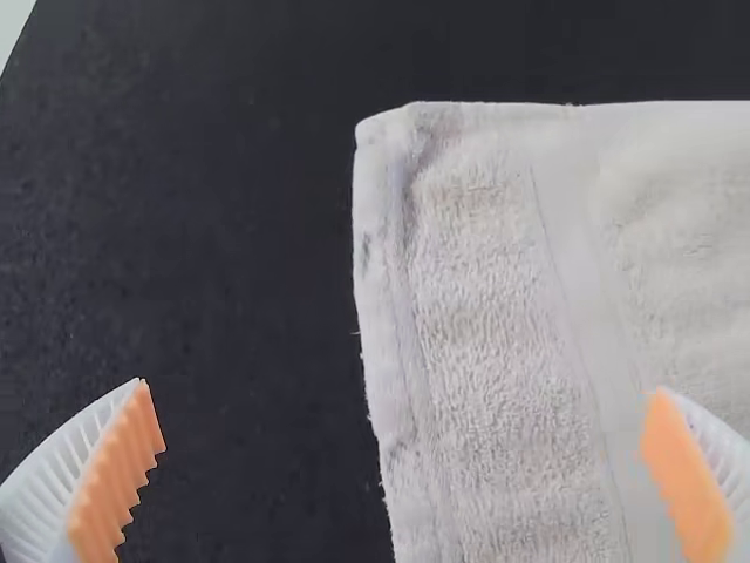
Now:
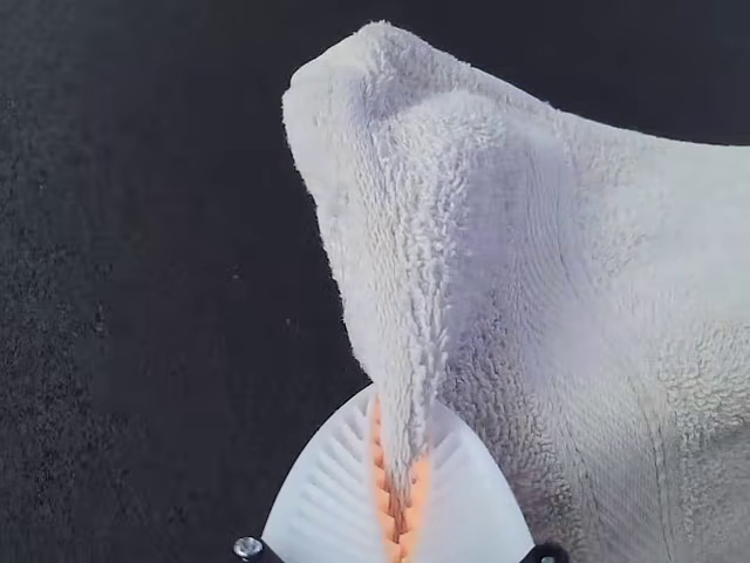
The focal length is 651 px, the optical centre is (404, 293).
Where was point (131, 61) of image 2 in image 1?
[282, 21]
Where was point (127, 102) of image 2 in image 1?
[279, 54]
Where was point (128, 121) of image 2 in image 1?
[280, 69]
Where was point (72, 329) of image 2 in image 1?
[222, 228]
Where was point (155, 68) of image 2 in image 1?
[304, 29]
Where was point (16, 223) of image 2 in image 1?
[173, 143]
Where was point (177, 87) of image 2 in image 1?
[325, 46]
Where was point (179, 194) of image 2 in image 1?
[326, 129]
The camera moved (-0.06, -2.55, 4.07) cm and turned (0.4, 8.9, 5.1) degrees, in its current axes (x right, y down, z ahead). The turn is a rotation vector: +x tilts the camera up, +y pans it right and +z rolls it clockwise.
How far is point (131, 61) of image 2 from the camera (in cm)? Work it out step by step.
Match in image 1: (282, 21)
Lens distortion: too large to triangulate
Depth ≈ 22.4 cm
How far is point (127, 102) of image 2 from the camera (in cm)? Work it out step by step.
Match in image 1: (279, 54)
Lens distortion: too large to triangulate
Depth ≈ 21.4 cm
